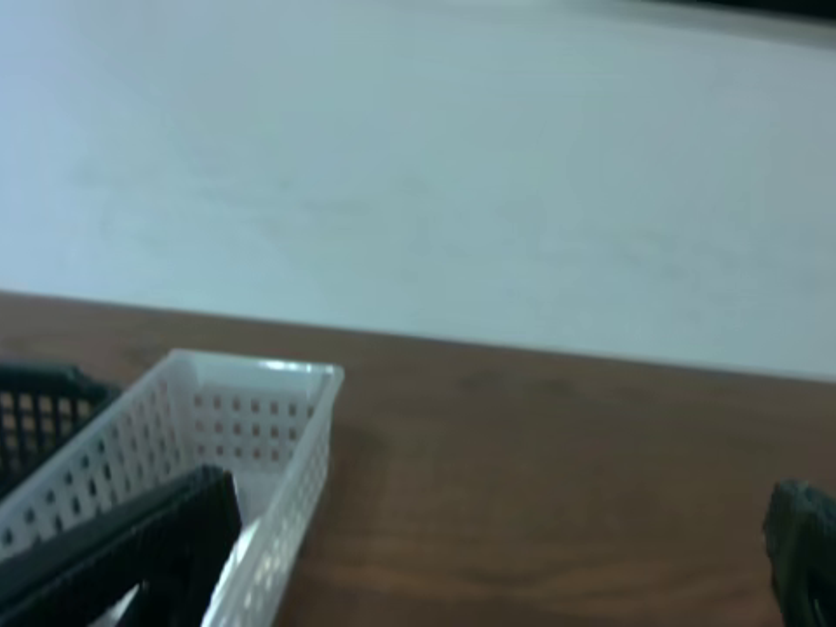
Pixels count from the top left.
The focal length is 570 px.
Question: In gripper-forward terms, how far away is the black basket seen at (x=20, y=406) from the tips?
Answer: 8.9 inches

Question: Tell me the sideways offset of the black basket relative to the end effector.
Answer: Left by 12.0 inches

